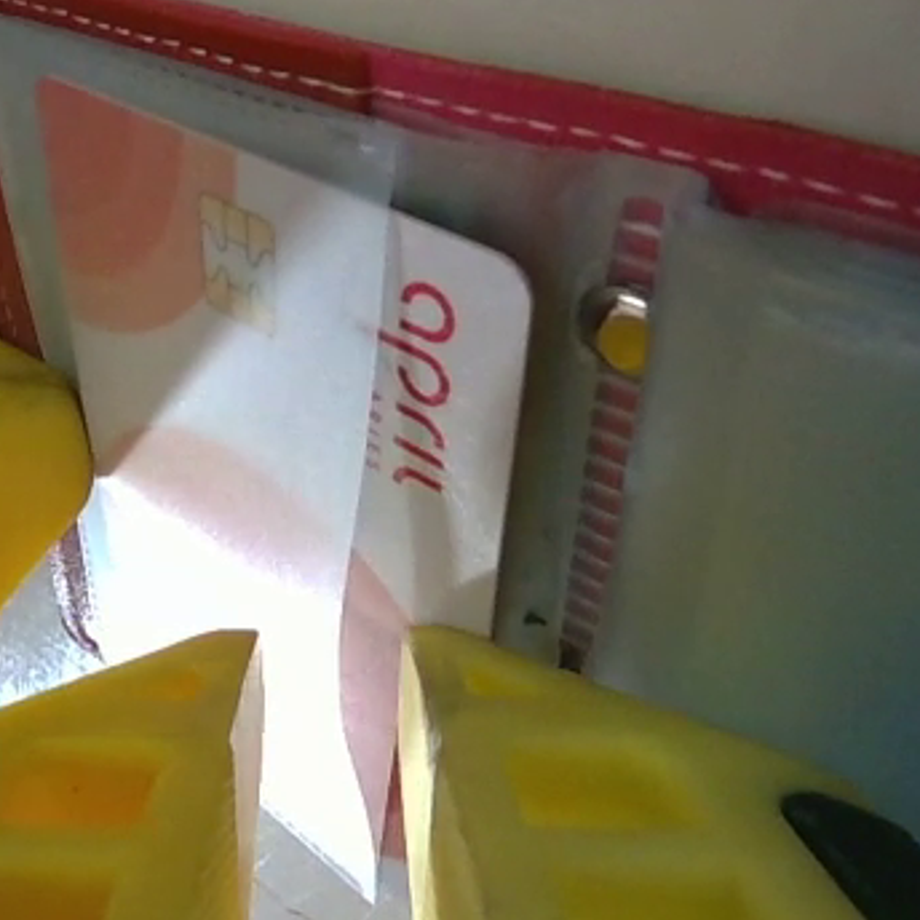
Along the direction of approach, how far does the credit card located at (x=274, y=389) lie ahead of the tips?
around 1.2 cm
